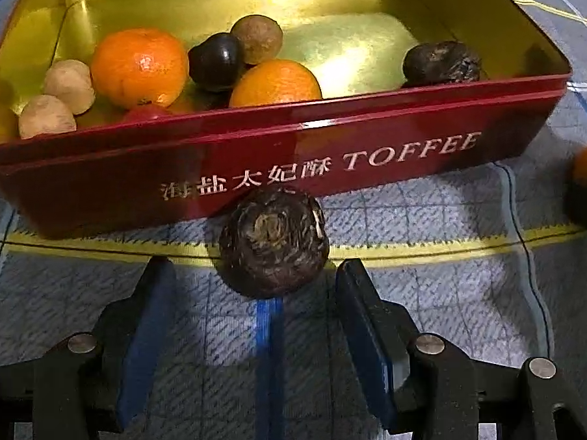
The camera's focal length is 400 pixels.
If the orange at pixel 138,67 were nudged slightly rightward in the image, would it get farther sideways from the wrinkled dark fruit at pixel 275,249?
No.
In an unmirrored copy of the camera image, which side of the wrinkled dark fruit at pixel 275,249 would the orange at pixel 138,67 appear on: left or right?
Left.
